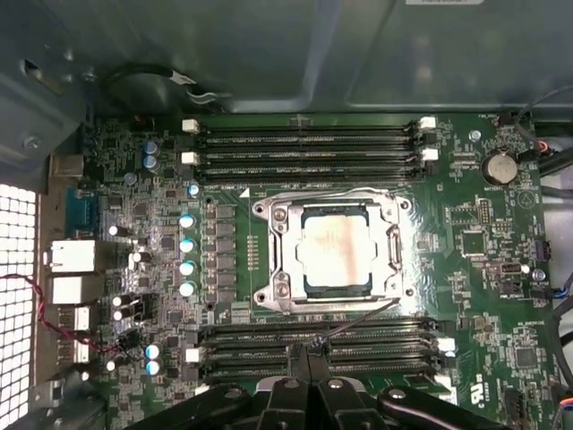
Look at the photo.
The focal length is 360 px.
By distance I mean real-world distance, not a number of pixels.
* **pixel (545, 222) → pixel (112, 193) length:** 298mm
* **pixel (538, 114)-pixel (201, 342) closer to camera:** pixel (201, 342)
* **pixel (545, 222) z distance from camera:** 250mm
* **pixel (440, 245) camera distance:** 231mm
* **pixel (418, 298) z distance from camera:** 227mm
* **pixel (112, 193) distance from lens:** 225mm
